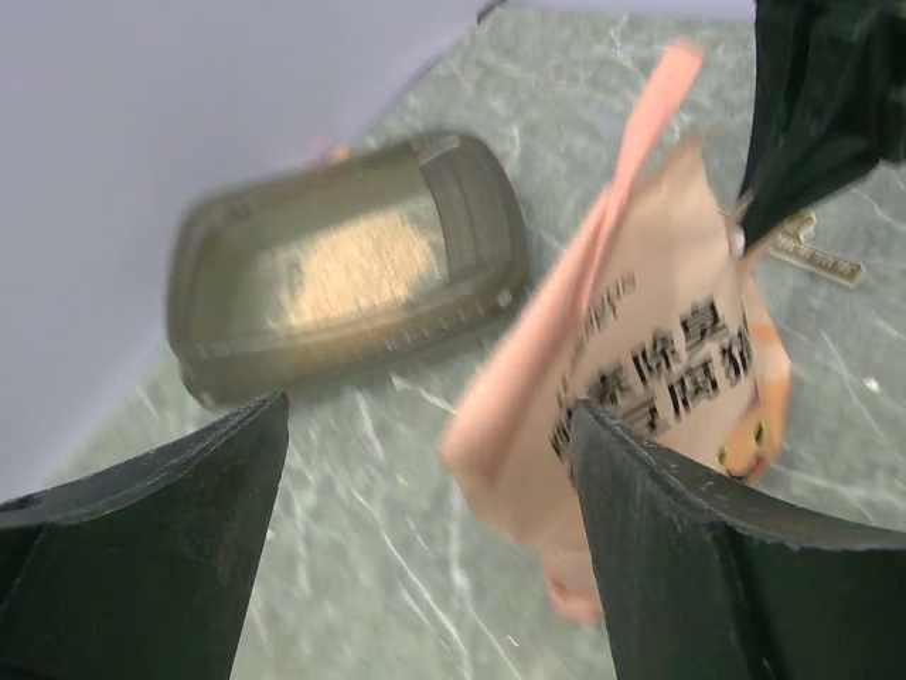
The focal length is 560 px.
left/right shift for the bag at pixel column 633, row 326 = right 8 cm
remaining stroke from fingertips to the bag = 8 cm
